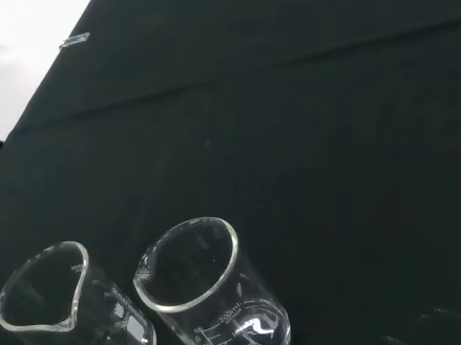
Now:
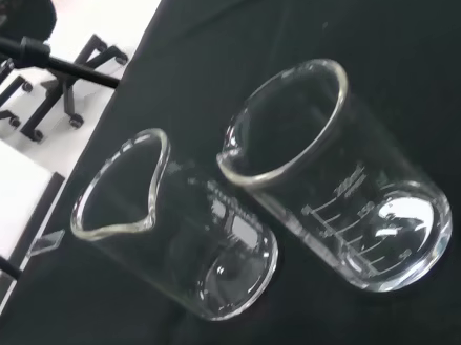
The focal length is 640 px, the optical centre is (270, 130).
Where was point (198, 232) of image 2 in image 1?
[100, 328]
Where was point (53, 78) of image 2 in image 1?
out of view
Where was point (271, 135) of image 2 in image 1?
[172, 263]
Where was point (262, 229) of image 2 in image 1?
[146, 324]
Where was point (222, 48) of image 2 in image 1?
[111, 140]
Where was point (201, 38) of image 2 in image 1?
[90, 124]
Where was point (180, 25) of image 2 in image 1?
[68, 104]
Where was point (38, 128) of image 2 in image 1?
out of view
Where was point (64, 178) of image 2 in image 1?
out of view
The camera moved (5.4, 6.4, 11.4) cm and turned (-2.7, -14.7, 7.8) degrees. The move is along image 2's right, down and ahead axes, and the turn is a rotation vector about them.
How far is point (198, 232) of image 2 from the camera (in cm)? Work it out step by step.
Match in image 1: (100, 328)
Lens distortion: small
Without the rotation = (100, 328) rotated by (2.7, 14.7, -7.8) degrees = (294, 300)
Shift in x = 294 - 198 = 96 px
Pixels from centre = 294 - 270 = 24 px
Depth = (focal length * move right - pixels from centre * move ahead) / shift = (640 * 5.4 - 24 * 11.4) / 96 = (3456 - 273.6) / 96 = 3182.4 / 96 = 33.1 cm
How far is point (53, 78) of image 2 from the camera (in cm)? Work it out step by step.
Match in image 1: out of view, so can't triangulate
Depth by eye ≈ 303.2 cm
